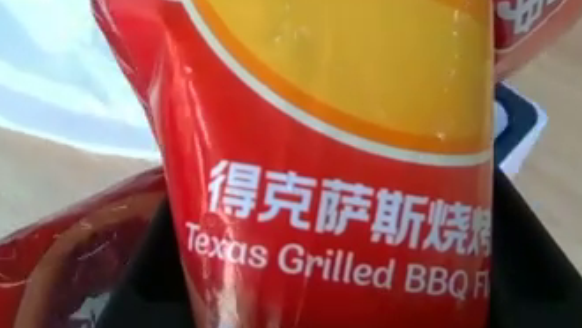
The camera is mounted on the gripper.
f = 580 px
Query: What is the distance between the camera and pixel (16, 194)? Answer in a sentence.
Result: That's 34.0 cm.
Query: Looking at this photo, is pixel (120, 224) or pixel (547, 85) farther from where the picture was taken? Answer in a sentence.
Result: That's pixel (547, 85).
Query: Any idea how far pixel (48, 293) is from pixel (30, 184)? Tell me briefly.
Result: Approximately 28.1 cm.
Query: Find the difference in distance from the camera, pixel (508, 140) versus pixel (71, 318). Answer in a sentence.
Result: My estimate is 21.9 cm.
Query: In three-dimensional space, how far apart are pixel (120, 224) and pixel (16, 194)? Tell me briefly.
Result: Approximately 27.5 cm.
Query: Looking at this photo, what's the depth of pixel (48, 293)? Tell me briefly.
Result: 8.9 cm from the camera.
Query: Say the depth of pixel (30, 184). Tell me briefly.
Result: Around 34.4 cm.
